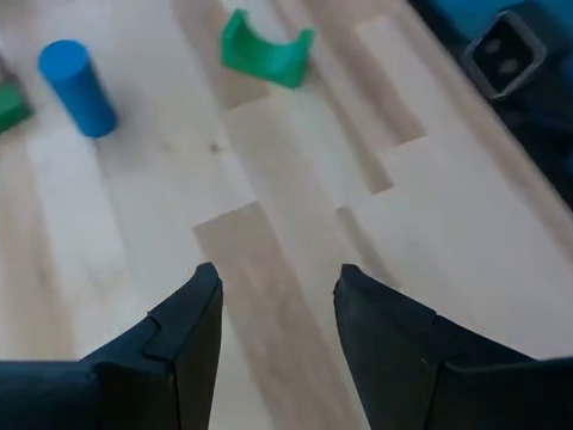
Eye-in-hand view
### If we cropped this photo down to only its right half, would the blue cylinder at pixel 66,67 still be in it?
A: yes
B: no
B

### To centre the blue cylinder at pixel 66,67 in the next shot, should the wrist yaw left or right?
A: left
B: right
A

